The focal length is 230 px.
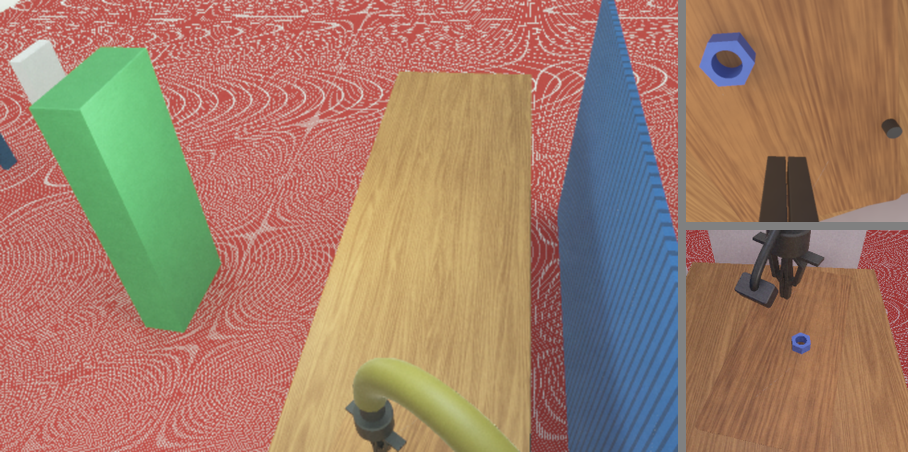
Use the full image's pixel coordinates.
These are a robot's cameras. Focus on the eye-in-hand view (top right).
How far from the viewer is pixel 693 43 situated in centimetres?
18.8

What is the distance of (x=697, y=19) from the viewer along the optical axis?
177mm

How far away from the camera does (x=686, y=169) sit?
279mm

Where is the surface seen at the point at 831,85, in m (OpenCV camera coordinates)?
(0.033, -0.025, 0.227)

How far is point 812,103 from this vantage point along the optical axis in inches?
9.34

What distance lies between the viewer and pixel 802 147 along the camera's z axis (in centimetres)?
27.3

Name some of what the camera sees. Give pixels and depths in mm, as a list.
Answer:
- nut (724, 71): 196 mm
- cap (892, 128): 249 mm

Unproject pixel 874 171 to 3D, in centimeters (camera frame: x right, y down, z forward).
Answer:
(9.9, 7.6, 31.1)

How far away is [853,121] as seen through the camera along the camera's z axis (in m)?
0.257

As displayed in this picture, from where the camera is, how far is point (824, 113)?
24.7 centimetres

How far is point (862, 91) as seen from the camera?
23.5 centimetres
